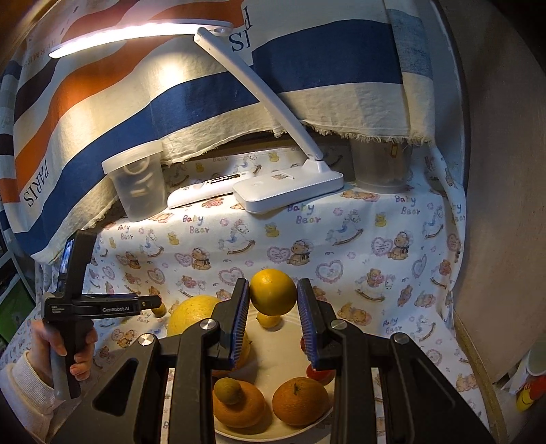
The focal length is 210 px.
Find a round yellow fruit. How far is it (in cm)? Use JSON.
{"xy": [273, 293], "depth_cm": 11.8}
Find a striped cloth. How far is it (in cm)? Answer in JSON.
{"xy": [349, 65], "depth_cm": 13.0}
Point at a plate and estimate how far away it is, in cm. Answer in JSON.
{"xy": [277, 359], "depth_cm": 20.3}
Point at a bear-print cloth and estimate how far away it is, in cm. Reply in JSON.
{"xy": [384, 258], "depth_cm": 23.6}
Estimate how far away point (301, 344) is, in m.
0.21
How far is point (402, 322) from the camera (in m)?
0.24
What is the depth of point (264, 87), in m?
0.18
